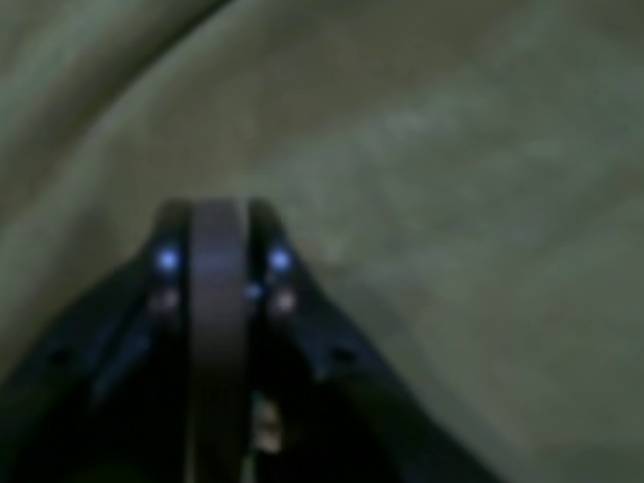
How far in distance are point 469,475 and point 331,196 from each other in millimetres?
79

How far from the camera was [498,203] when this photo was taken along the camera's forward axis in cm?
13.9

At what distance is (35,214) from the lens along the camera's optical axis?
140mm

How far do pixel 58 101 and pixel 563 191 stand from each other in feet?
0.33

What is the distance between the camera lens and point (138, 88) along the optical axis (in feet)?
0.47

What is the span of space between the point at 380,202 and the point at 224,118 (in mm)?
35

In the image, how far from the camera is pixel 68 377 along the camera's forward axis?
0.08 metres

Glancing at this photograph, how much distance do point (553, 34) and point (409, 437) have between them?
0.10 meters

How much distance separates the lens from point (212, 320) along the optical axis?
0.10 m

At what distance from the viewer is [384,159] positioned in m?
0.14

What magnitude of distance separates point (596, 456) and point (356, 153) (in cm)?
7.0

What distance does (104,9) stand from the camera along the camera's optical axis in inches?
5.74

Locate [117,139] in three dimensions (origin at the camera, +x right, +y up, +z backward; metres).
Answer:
(-0.042, 0.021, -0.141)

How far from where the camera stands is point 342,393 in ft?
0.26

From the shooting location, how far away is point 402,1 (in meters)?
0.14

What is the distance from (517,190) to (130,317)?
0.262 feet

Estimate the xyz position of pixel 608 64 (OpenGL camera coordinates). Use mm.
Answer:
(51, 32, -142)

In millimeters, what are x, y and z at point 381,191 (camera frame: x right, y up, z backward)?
(11, 9, -140)
